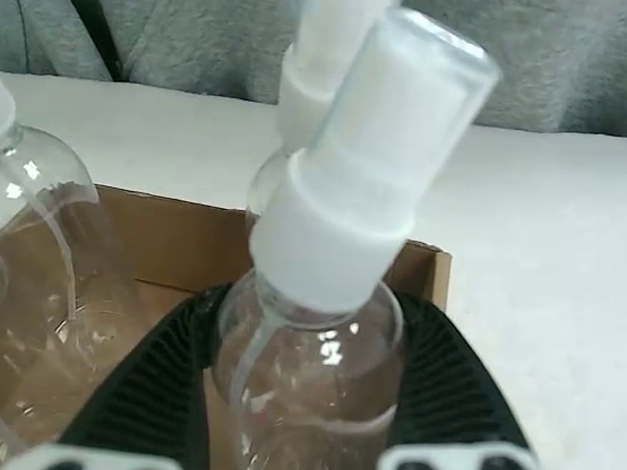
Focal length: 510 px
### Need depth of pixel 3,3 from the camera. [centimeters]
About 37.0 centimeters.

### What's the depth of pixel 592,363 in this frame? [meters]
It's roughly 0.211 meters from the lens.

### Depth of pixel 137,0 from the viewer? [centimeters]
Looks like 35.5 centimeters.

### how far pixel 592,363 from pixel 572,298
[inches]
Approximately 1.4 inches.

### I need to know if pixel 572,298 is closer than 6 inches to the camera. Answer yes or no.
no

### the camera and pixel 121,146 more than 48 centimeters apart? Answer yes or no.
no

